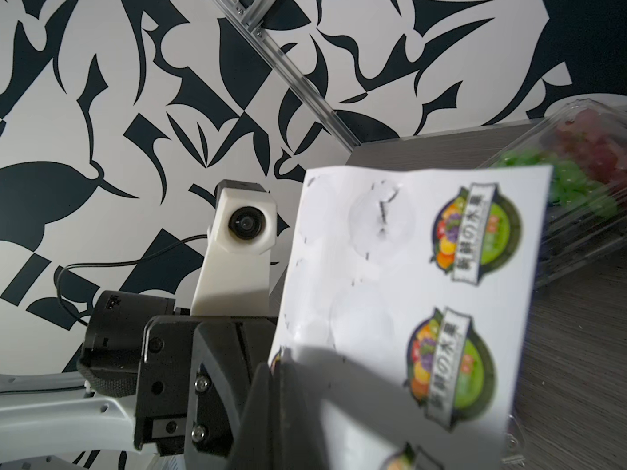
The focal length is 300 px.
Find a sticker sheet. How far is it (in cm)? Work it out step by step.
Position in the image: (413, 265)
Opposite edges: (283, 292), (524, 331)
Size in pixels = √((524 - 283)² + (331 - 292)²) = 244 px
Real size ≈ 7.0 cm
Depth = focal length × real size / size in pixels = 300 × 7.0 / 244 = 8.6 cm
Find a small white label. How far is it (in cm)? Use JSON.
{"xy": [481, 191], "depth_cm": 7.0}
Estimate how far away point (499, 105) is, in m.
0.498
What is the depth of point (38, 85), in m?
0.555
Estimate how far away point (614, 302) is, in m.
0.280
